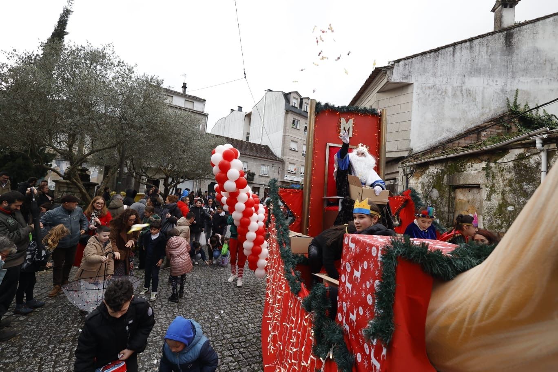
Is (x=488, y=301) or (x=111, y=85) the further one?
(x=111, y=85)

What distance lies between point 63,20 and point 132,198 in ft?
55.7

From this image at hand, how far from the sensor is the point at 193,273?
21.9 ft

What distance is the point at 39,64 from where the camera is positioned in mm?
11609

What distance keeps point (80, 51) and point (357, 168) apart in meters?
14.3

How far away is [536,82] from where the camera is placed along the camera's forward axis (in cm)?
1138

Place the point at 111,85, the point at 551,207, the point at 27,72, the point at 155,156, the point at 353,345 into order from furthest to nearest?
the point at 155,156, the point at 111,85, the point at 27,72, the point at 353,345, the point at 551,207

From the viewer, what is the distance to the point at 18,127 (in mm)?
10992

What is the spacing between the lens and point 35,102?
432 inches

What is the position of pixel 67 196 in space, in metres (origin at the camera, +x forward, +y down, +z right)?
(4.77, 0.18, -3.64)

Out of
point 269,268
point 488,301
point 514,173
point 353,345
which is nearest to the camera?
point 488,301

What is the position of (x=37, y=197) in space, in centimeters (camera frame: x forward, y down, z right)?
(619, 26, -539)

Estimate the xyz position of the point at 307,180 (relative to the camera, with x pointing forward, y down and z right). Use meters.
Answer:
(5.04, -0.10, 0.51)

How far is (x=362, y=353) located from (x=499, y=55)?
14.8 metres

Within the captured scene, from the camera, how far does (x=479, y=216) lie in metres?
8.84

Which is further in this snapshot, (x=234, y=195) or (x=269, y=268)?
(x=234, y=195)

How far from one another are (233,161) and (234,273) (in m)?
2.86

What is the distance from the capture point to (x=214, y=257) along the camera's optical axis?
7703 millimetres

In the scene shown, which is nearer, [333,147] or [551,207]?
[551,207]

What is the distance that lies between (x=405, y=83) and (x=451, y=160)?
4.12m

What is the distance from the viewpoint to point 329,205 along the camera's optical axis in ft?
16.4

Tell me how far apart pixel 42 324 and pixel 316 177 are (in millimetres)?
4698

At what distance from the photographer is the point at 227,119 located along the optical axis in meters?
41.8
